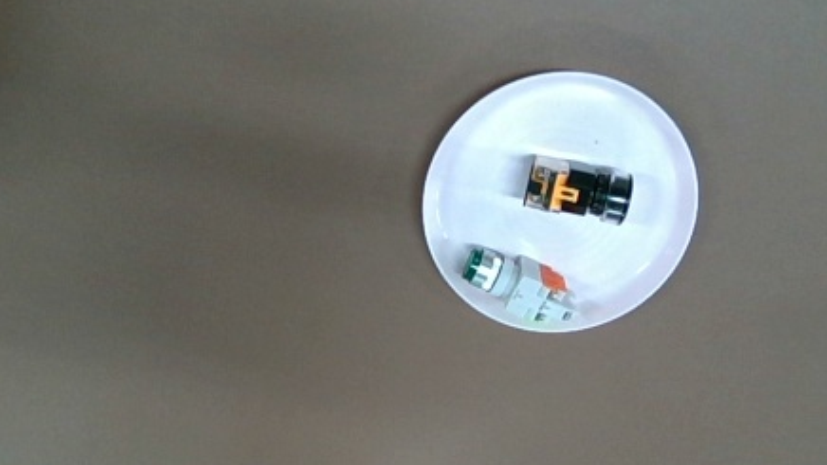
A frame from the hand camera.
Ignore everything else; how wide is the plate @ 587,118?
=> approximately 185 mm
